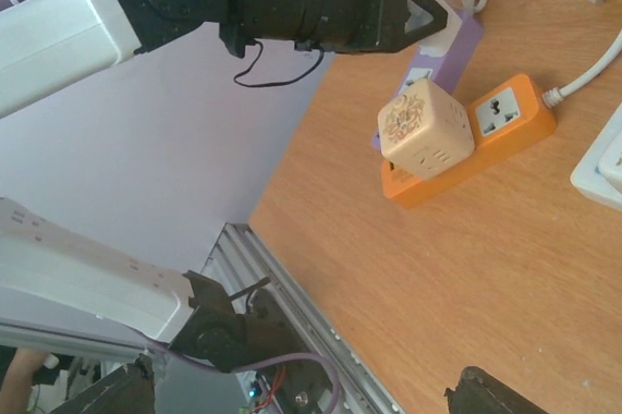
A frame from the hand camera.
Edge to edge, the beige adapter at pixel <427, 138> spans 7 cm.
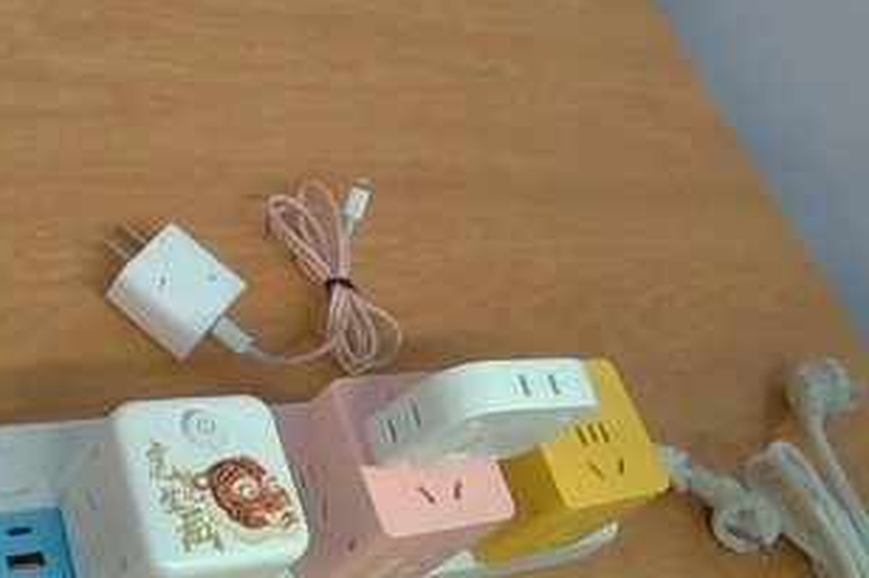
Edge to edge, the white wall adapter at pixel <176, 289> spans 4 cm.
